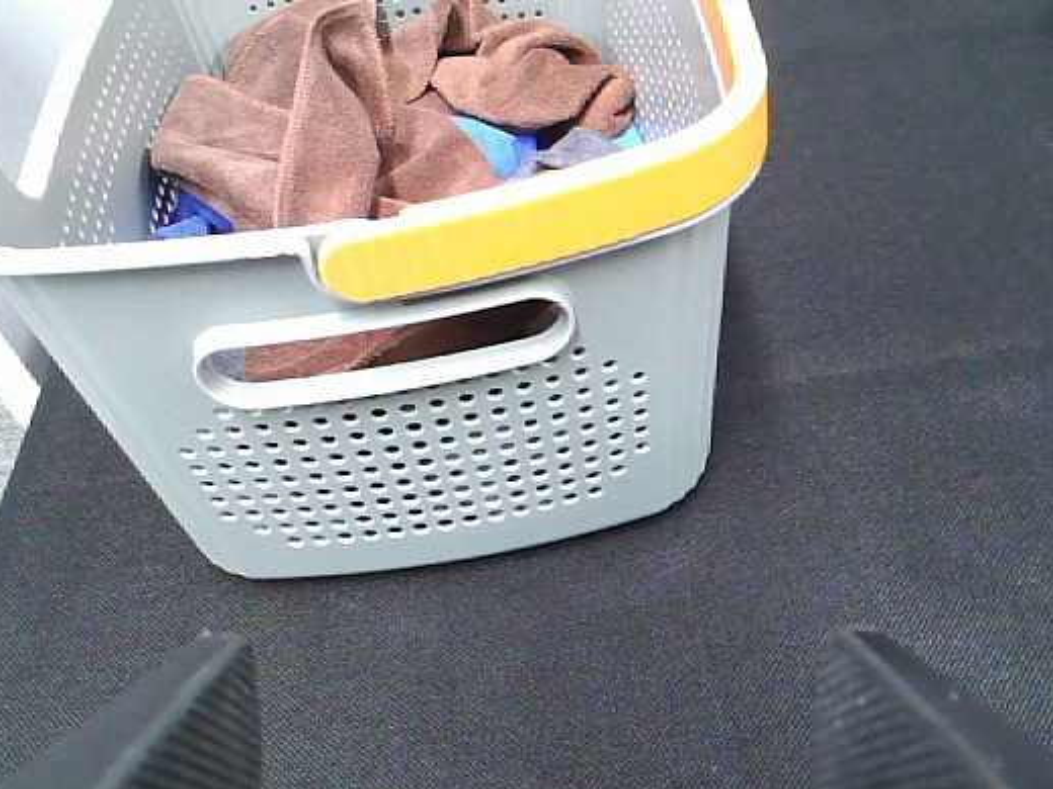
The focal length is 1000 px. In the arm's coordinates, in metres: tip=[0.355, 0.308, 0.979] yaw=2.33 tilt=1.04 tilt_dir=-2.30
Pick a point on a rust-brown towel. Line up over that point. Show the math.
Rust-brown towel: pixel (294, 130)
Where the gripper would land: below the image
Gap right in the image ≈ -0.113 m
Gap up in the image ≈ 0.308 m
Image right, in the arm's axes = (cos(yaw), sin(yaw)) = (cos(2.33), sin(2.33)) = (-0.688, 0.725)
Image up, in the arm's axes = (-sin(yaw), cos(yaw)) = (-0.725, -0.688)
Move = gap right × image right + gap up × image up = -0.113 × (-0.688, 0.725) + 0.308 × (-0.725, -0.688) = (-0.146, -0.294) m
New position = tip + move = (0.355, 0.308) + (-0.146, -0.294) = (0.209, 0.014) m
Distance to move = √((-0.146)² + (-0.294)²) = 0.328 m
Lined up before the move (within 0.02 m)? 0.328 ≥ 0.02, so no
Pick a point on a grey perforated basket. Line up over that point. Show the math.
Grey perforated basket: pixel (456, 446)
Where the gripper would land: below the image
Gap right in the image ≈ -0.048 m
Gap up in the image ≈ 0.176 m
Image right, in the arm's axes = (cos(yaw), sin(yaw)) = (cos(2.33), sin(2.33)) = (-0.688, 0.725)
Image up, in the arm's axes = (-sin(yaw), cos(yaw)) = (-0.725, -0.688)
Move = gap right × image right + gap up × image up = -0.048 × (-0.688, 0.725) + 0.176 × (-0.725, -0.688) = (-0.095, -0.156) m
New position = tip + move = (0.355, 0.308) + (-0.095, -0.156) = (0.260, 0.152) m
Distance to move = √((-0.095)² + (-0.156)²) = 0.183 m
Lined up before the move (within 0.02 m)? 0.183 ≥ 0.02, so no
